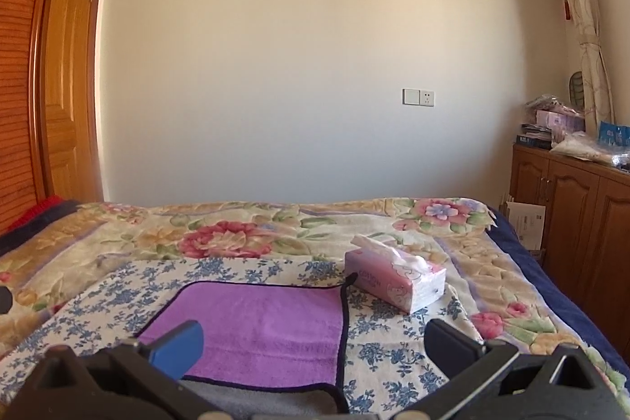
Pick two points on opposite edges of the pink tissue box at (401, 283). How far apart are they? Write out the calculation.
True span ≈ 16.0 cm
Opposite edges: (345, 273), (443, 292)
Span in the image = √((443 − 345)² + (292 − 273)²) = 100 px
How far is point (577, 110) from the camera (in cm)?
115.3
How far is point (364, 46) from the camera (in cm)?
141.3
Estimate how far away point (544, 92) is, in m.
1.368
